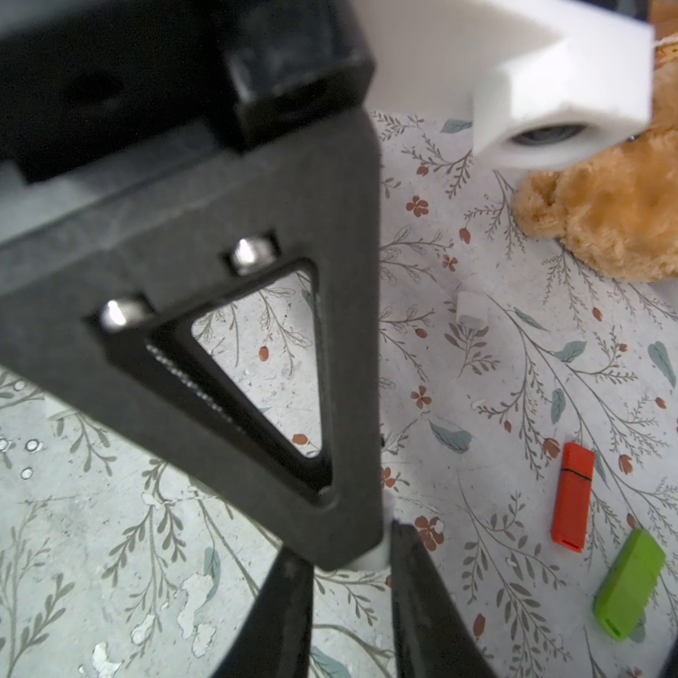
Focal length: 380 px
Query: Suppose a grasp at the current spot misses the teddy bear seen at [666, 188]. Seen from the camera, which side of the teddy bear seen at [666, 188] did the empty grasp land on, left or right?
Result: left
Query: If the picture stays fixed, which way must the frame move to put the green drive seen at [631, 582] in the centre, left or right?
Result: right
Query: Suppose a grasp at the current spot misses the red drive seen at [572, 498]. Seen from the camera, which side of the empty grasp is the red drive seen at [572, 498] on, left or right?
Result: right
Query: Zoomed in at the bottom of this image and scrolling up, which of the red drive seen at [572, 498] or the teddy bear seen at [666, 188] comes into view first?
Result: the red drive
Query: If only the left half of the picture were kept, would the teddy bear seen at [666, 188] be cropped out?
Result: yes
